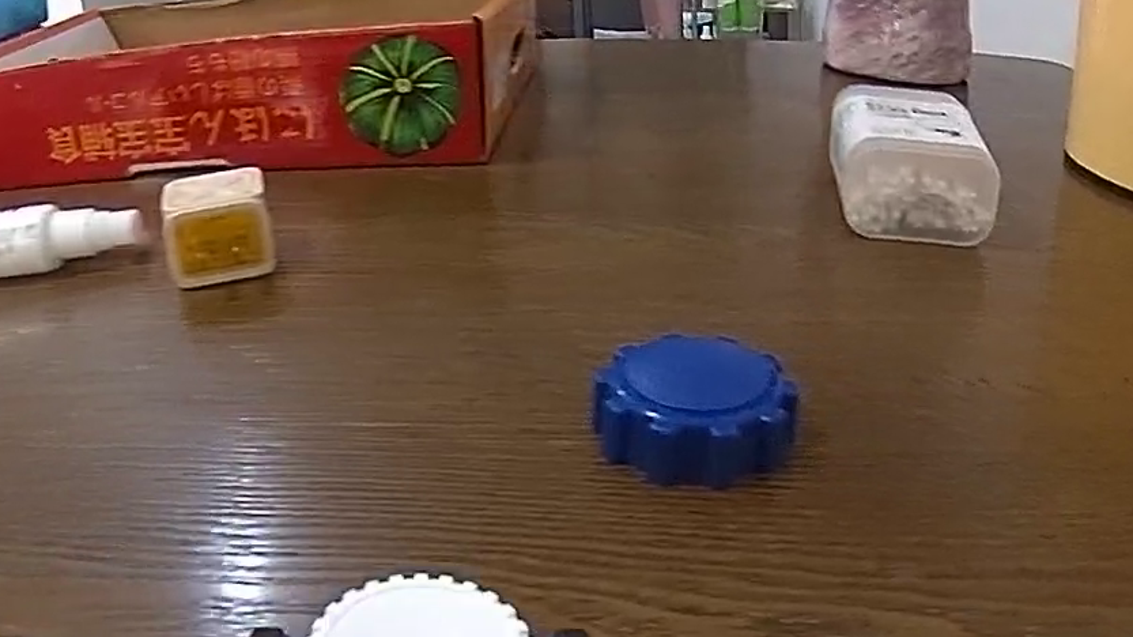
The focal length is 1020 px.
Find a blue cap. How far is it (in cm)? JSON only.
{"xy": [694, 410], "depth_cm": 24.4}
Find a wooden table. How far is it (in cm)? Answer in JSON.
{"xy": [418, 384], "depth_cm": 30.2}
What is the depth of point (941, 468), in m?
0.240
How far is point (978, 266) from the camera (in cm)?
34.4
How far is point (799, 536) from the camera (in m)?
0.224
